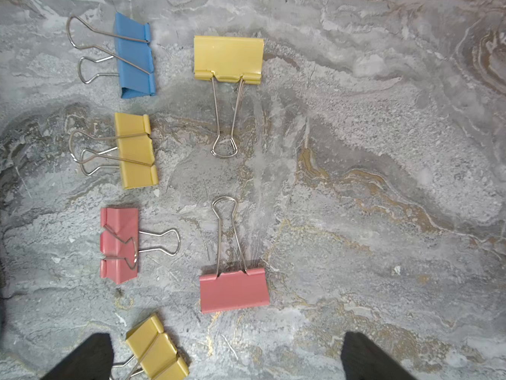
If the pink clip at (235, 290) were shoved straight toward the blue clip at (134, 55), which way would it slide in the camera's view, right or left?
left
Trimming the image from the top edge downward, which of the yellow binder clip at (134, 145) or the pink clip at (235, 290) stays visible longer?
the pink clip
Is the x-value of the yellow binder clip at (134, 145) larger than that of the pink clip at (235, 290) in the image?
no
